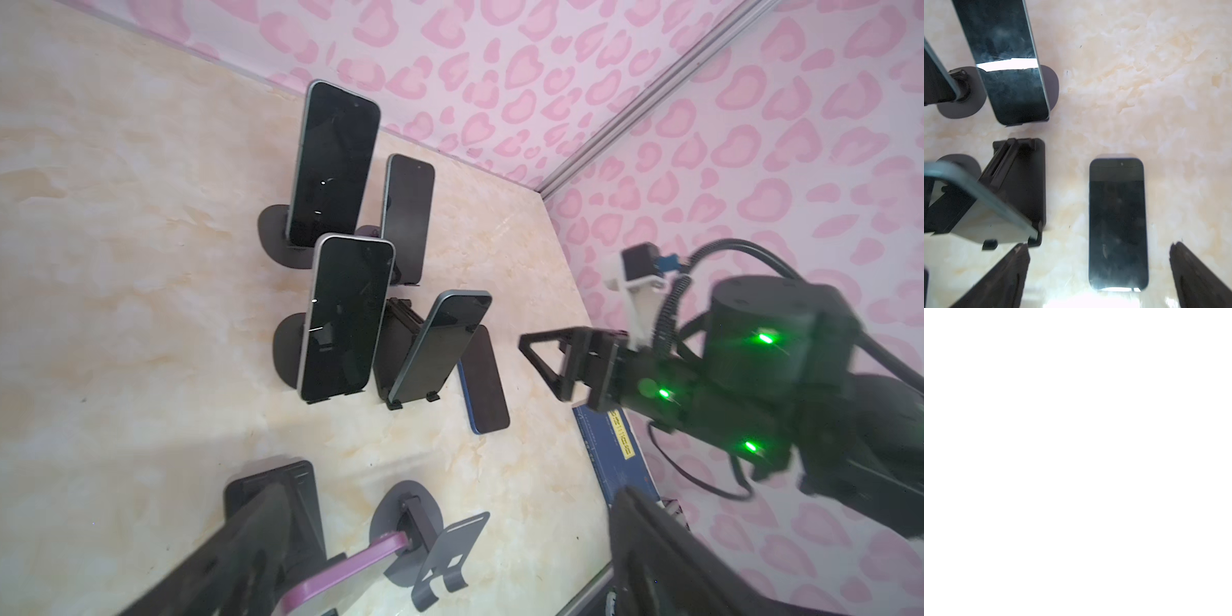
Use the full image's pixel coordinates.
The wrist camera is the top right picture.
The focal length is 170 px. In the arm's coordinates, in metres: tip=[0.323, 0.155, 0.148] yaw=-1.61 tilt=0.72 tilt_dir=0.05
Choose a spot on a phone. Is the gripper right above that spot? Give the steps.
Phone: pixel (1117, 226)
Going straight down, the gripper lands at: (1104, 224)
Error right in the picture: about 0.015 m
Error up in the picture: about -0.003 m
Picture right, in the arm's axes = (cos(yaw), sin(yaw)) = (cos(-1.61), sin(-1.61)) = (-0.039, -0.999)
Picture up, in the arm's axes = (-sin(yaw), cos(yaw)) = (0.999, -0.039)
Move = error right * picture right + error up * picture up = 0.015 * (-0.039, -0.999) + (-0.003) * (0.999, -0.039) = (-0.004, -0.015) m
Target = tip + move = (0.323, 0.155) + (-0.004, -0.015) = (0.319, 0.140) m
Distance to move = sqrt((-0.004)^2 + (-0.015)^2) = 0.016 m
Lined up (within 0.02 m)? 0.016 < 0.02, so yes
